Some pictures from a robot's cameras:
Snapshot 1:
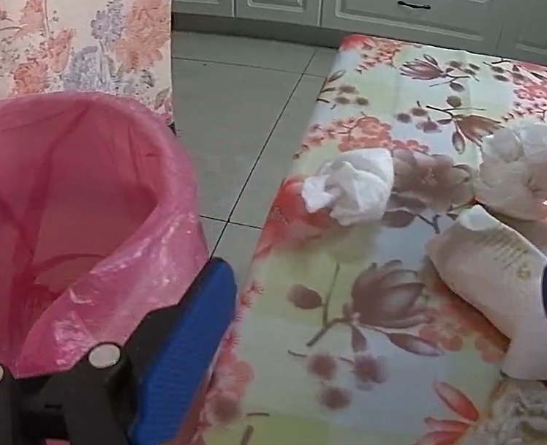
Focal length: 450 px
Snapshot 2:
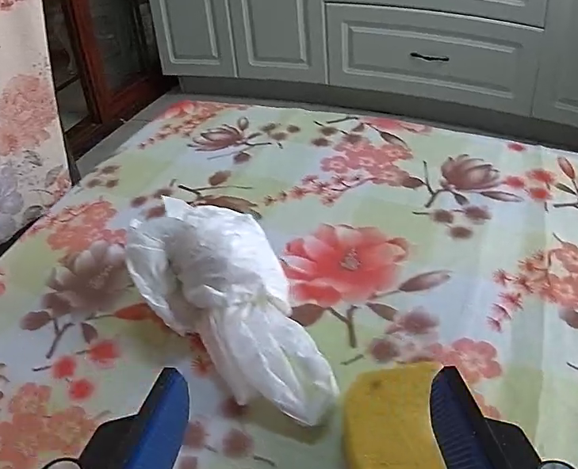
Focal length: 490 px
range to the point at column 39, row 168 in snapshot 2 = 688 millimetres.
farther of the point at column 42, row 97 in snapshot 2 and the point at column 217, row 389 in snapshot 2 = The point at column 42, row 97 in snapshot 2.
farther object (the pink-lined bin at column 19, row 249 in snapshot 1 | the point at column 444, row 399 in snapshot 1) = The pink-lined bin at column 19, row 249 in snapshot 1.
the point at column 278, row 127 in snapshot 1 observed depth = 1427 millimetres.
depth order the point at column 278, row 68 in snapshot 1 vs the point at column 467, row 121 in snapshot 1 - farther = The point at column 278, row 68 in snapshot 1.
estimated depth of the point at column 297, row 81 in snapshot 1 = 1625 millimetres.
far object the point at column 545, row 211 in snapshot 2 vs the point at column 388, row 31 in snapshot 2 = The point at column 388, row 31 in snapshot 2.
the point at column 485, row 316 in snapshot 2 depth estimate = 255 millimetres.
